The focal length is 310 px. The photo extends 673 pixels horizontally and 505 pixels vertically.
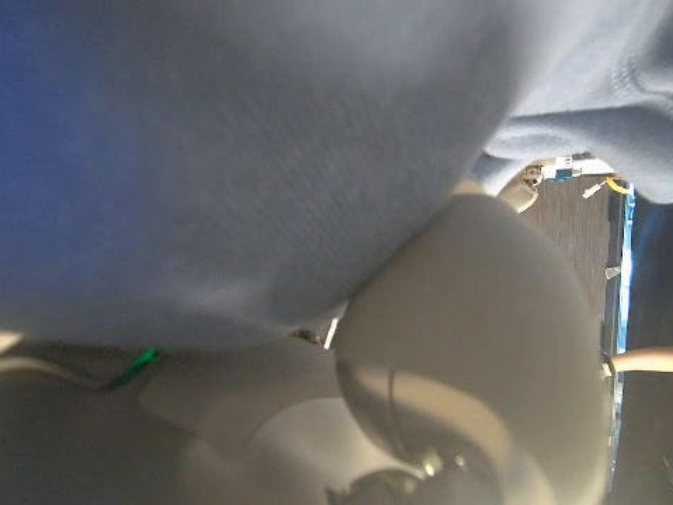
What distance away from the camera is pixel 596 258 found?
177.3cm

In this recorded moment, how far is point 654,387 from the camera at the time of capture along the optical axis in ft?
5.24

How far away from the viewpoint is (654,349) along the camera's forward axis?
1.42 meters

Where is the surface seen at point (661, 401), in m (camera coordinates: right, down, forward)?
(1.716, 0.729, 1.577)

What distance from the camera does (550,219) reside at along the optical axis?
196.0 cm

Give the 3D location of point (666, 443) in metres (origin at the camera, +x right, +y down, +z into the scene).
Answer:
(1.730, 0.926, 1.558)

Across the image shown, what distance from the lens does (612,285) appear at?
67.40 inches

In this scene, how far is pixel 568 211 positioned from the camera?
1.88m

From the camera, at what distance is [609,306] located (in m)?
1.72

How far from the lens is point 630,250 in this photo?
5.431ft

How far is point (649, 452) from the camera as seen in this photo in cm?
160.6
